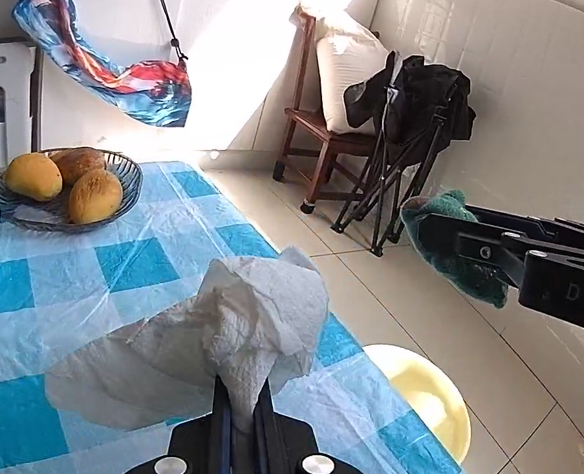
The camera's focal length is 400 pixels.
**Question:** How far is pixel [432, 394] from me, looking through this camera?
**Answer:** 0.542 m or so.

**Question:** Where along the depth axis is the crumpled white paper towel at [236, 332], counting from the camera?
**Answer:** Estimated at 0.104 m.

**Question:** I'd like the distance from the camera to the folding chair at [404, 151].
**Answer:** 1.146 m from the camera.

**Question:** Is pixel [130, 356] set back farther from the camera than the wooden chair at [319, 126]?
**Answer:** nope

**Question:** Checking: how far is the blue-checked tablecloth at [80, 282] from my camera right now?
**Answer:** I'd say 0.255 m.

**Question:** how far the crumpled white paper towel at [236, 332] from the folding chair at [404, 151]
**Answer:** About 1.137 m apart.

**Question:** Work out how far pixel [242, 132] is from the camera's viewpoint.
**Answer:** The depth is 1.448 m.

